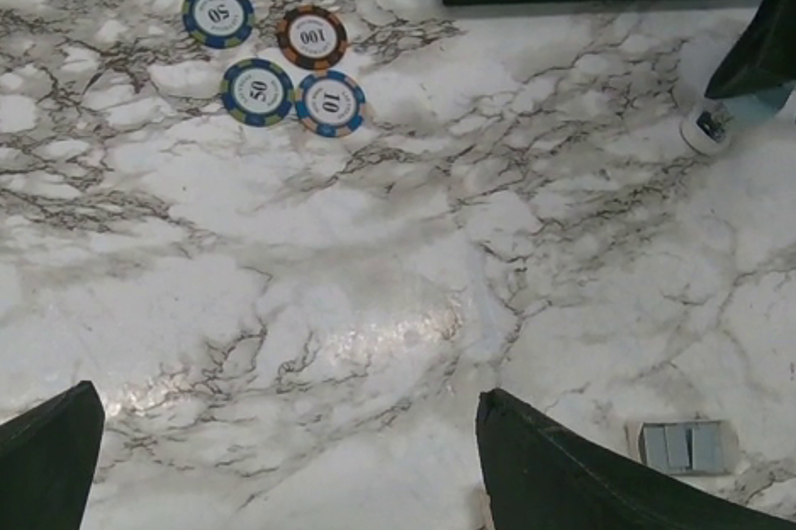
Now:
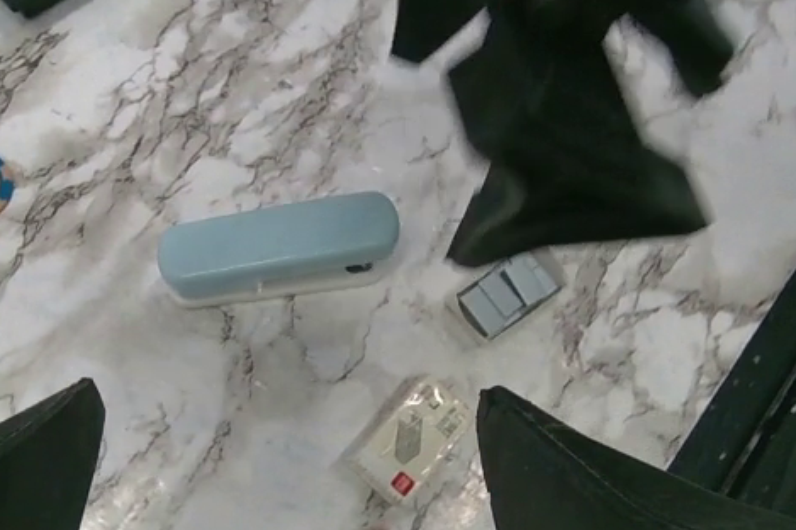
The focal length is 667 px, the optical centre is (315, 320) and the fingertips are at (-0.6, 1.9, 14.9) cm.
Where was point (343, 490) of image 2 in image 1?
[462, 510]
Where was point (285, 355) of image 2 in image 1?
[482, 381]
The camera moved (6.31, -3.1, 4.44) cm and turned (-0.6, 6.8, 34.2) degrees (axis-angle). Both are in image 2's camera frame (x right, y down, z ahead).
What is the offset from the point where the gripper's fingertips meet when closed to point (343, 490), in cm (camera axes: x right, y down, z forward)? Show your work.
Same point in image 1: (462, 510)
Lens distortion: small
Corrected for the turn = (462, 510) rotated by (0.6, -6.8, -34.2) degrees = (461, 408)
Shift in x = 461 − 343 = 118 px
Pixels from centre = 461 − 315 = 146 px
Depth = (focal length × move right − pixels from centre × move ahead) / shift = (667 × 6.31 − 146 × 4.44) / 118 = (4208.77 − 648.24) / 118 = 3560.53 / 118 = 30.2 cm
Right of the camera = (x − centre x) × depth / focal length = (343 − 315) × 30.2 / 667 = 1.3 cm
Down from the camera = (y − centre y) × depth / focal length = (490 − 320) × 30.2 / 667 = 7.7 cm
Offset = (right, down, depth) − fingertips = (1.3, 7.7, 30.2) − (-0.6, 1.9, 14.9) = (1.9, 5.8, 15.3) cm
Between the fingers? no
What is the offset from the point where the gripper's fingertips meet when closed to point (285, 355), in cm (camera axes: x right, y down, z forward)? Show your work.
Same point in image 1: (482, 381)
Lens distortion: small
Corrected for the turn = (482, 381) rotated by (0.6, -6.8, -34.2) degrees = (408, 294)
Shift in x = 408 − 285 = 123 px
Pixels from centre = 408 − 315 = 93 px
Depth = (focal length × move right − pixels from centre × move ahead) / shift = (667 × 6.31 − 93 × 4.44) / 123 = (4208.77 − 412.92) / 123 = 3795.85 / 123 = 30.9 cm
Right of the camera = (x − centre x) × depth / focal length = (285 − 315) × 30.9 / 667 = -1.4 cm
Down from the camera = (y − centre y) × depth / focal length = (355 − 320) × 30.9 / 667 = 1.6 cm
Offset = (right, down, depth) − fingertips = (-1.4, 1.6, 30.9) − (-0.6, 1.9, 14.9) = (-0.8, -0.3, 16.0) cm
Between the fingers? no
